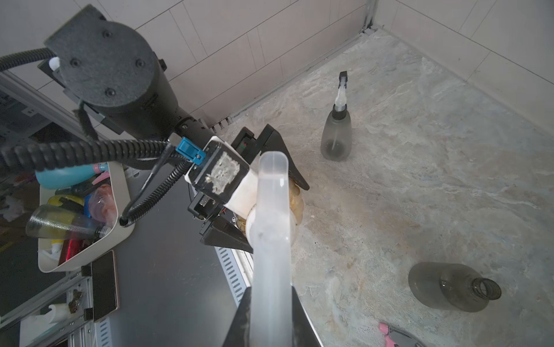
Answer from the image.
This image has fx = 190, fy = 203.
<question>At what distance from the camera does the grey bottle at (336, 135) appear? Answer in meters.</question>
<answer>0.485 m</answer>
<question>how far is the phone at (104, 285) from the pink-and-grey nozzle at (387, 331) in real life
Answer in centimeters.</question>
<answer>73.0 cm</answer>
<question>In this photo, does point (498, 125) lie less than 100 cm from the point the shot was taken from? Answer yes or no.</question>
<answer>Yes</answer>
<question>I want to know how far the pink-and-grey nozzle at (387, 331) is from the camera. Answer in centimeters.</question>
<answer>39.7 cm</answer>
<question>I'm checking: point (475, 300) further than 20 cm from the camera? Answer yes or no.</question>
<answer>Yes</answer>
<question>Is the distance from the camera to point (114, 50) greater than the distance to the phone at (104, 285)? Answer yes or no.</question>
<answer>No</answer>
